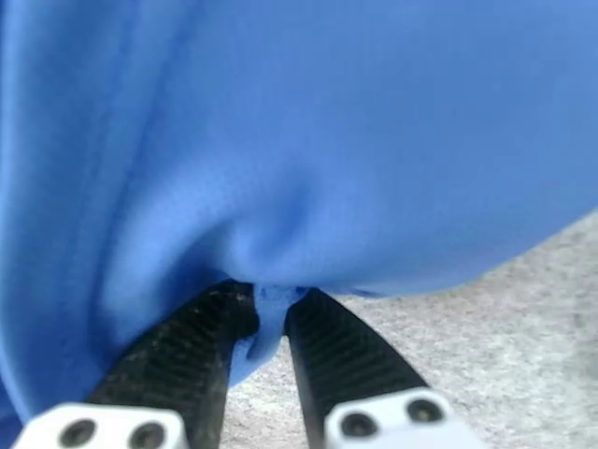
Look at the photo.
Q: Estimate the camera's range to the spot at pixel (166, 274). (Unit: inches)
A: approx. 4.3 in
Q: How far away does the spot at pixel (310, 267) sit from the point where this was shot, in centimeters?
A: approx. 11.1 cm
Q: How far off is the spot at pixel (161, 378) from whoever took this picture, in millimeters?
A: approx. 86 mm
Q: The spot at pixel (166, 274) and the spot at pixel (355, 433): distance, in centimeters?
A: approx. 6.0 cm
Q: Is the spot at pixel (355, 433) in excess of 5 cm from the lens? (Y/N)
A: Y
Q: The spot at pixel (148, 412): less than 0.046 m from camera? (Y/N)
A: N
